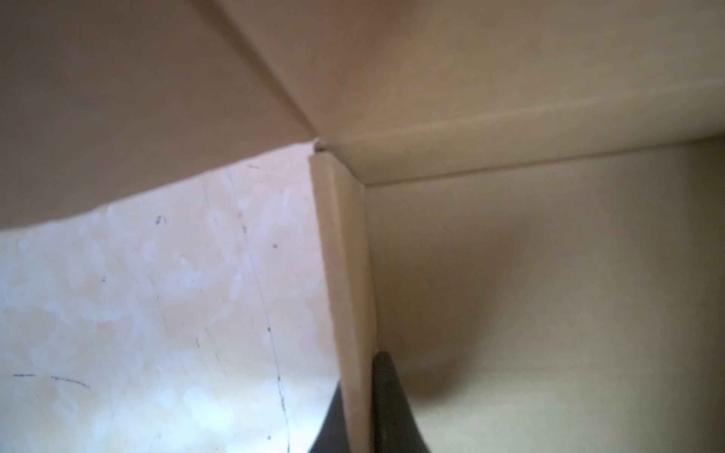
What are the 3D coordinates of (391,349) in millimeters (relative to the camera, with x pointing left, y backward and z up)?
(-10, -103, -47)

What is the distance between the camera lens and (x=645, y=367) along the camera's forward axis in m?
0.091

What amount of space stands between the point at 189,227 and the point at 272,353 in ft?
0.213

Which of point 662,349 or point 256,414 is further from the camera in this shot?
point 256,414

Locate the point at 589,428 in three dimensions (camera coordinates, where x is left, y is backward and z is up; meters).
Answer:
(-0.082, -0.094, -0.071)

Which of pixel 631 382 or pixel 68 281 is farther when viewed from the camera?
pixel 68 281

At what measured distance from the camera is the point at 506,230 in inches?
3.76

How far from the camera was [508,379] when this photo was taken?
97 millimetres

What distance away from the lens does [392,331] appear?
102mm

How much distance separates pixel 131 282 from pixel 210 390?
0.200 feet

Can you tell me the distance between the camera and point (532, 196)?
0.094 m

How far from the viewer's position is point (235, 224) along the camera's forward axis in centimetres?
11.3

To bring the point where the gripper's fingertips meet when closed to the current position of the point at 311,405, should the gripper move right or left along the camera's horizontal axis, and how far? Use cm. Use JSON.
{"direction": "left", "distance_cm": 2.4}

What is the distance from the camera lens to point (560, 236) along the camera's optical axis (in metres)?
0.093

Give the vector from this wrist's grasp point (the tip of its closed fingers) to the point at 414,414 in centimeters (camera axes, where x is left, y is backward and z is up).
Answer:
(-2.0, -0.9, -2.1)

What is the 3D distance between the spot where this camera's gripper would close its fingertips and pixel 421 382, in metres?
0.025

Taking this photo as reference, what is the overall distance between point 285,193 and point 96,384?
0.132 m

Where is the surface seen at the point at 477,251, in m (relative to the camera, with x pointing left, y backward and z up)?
(-0.042, -0.097, -0.010)

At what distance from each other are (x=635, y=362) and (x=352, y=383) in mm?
103

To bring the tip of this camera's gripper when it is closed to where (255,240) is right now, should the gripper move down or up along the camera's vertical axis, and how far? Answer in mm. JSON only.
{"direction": "up", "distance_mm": 44}

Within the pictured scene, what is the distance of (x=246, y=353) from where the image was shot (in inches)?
4.48

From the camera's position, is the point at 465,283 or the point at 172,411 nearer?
the point at 465,283

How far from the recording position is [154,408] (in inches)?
4.79

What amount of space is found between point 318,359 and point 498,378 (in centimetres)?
7.2

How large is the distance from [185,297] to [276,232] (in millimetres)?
53
